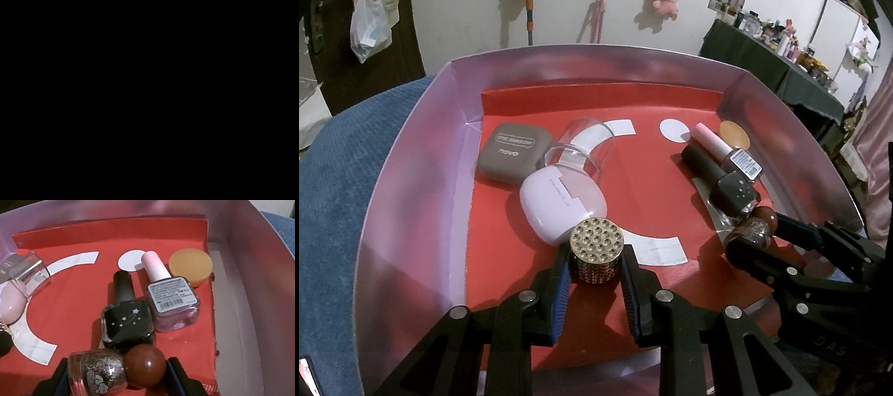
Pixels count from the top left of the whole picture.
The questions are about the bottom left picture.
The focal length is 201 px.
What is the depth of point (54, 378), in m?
0.09
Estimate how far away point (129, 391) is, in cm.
12.0
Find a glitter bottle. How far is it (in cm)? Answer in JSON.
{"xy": [98, 374], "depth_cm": 10.2}
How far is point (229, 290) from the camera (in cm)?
15.8
